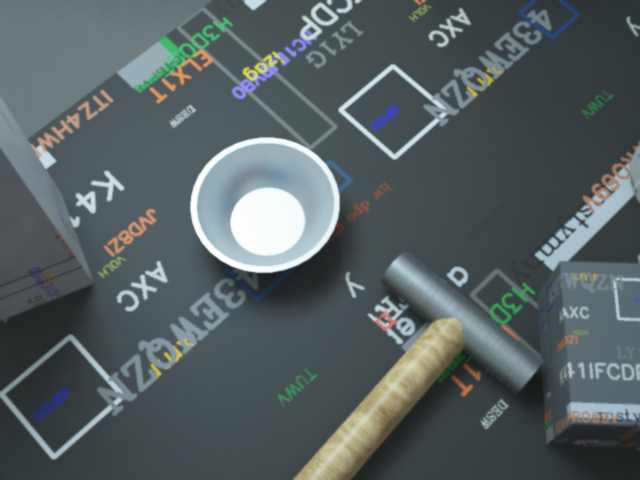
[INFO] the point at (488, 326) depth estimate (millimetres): 541
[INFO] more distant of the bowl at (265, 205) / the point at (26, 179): bowl at (265, 205)
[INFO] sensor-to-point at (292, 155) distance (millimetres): 590
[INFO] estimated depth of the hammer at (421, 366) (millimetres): 531
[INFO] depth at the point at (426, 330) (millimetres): 549
